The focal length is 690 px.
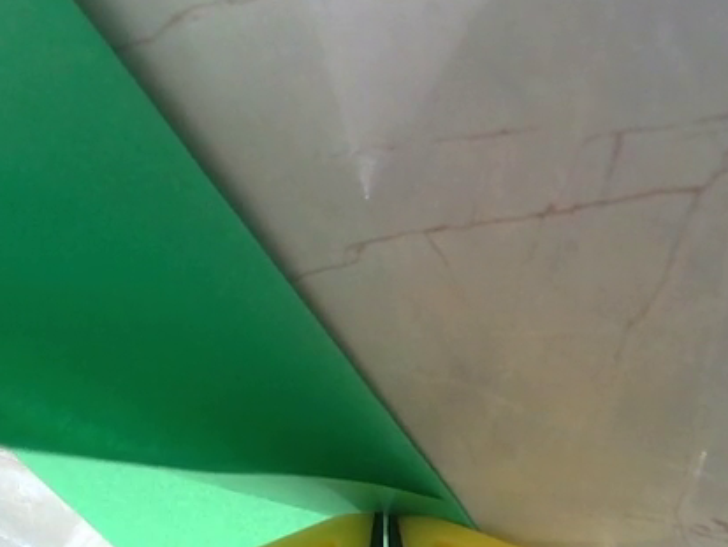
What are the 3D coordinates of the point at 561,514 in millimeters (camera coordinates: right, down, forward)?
(22, 27, 76)

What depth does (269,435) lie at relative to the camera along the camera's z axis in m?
0.083

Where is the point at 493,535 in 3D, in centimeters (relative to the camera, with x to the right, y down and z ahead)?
(1.6, 3.3, 8.5)

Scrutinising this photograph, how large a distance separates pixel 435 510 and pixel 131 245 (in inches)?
1.88

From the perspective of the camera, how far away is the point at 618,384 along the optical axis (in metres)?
0.060

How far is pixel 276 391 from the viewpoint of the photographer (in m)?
0.078

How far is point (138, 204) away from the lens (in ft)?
0.218

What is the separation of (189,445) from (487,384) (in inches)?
1.69

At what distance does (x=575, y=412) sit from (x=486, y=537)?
0.023 m

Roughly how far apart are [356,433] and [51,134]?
44 mm

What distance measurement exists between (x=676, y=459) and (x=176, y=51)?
2.24 inches

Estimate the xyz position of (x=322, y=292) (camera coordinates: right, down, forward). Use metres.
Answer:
(-0.004, 0.002, 0.068)

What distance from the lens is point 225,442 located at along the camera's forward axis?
86 millimetres

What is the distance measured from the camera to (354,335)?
7.0 cm

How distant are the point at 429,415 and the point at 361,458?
0.039 ft

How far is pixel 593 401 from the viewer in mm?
63

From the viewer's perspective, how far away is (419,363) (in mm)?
69

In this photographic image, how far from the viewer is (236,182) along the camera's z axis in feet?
0.206
